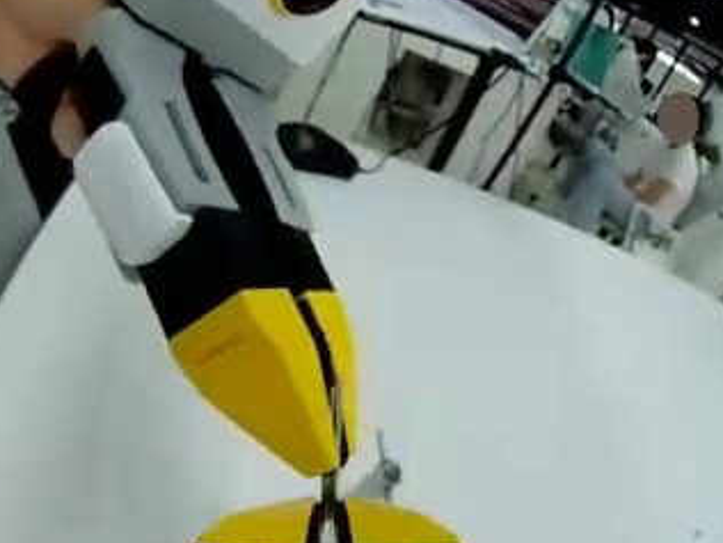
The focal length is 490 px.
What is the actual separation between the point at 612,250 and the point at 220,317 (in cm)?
75.7

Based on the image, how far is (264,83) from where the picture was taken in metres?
0.167

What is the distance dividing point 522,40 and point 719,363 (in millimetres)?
584

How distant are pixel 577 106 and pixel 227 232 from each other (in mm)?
2977

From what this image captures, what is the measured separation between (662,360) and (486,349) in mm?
315

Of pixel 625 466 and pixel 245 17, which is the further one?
pixel 625 466

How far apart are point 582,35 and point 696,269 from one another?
2.030 meters

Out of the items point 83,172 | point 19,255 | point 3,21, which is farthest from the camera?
point 19,255

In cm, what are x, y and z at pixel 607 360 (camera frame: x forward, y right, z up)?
(46.8, 26.5, -9.2)

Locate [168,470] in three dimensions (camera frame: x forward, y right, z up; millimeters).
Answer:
(216, -96, -101)

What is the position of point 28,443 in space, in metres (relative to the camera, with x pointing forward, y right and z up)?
(0.189, -0.164, -0.085)

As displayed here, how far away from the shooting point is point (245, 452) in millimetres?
244

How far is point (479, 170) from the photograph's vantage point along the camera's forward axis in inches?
84.89

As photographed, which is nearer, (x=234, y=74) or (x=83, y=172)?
(x=83, y=172)

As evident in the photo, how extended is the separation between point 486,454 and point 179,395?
8.06 inches

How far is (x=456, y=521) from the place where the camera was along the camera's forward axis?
0.262 meters

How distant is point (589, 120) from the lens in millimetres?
2543

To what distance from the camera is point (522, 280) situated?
0.508 meters

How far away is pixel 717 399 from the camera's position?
0.532 m

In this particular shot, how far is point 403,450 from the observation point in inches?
11.32

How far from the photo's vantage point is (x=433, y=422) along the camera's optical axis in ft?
1.029

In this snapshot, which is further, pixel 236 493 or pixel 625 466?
pixel 625 466

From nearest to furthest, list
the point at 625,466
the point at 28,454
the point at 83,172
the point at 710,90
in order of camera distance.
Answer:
the point at 83,172 < the point at 28,454 < the point at 625,466 < the point at 710,90
